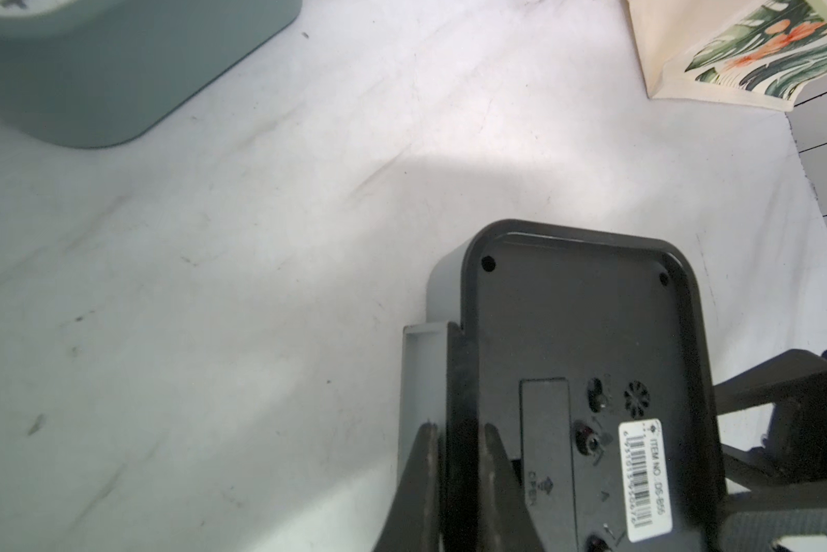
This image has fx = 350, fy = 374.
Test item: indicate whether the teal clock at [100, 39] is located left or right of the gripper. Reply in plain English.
Left, as far as I can tell.
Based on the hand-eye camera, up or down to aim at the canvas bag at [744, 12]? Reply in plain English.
Go up.
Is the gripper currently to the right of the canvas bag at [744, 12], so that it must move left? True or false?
false
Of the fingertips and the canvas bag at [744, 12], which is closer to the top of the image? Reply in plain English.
The canvas bag at [744, 12] is nearer the top of the image than the fingertips.
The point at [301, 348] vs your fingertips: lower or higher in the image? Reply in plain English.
In the image, the point at [301, 348] appears higher than the fingertips.
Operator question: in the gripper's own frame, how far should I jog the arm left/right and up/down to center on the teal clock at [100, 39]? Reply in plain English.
The gripper should go 7.5 centimetres left and 9.1 centimetres up.
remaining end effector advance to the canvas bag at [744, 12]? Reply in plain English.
Looks like 17.8 centimetres.
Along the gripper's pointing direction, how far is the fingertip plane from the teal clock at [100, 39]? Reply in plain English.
About 2.2 centimetres along the axis.
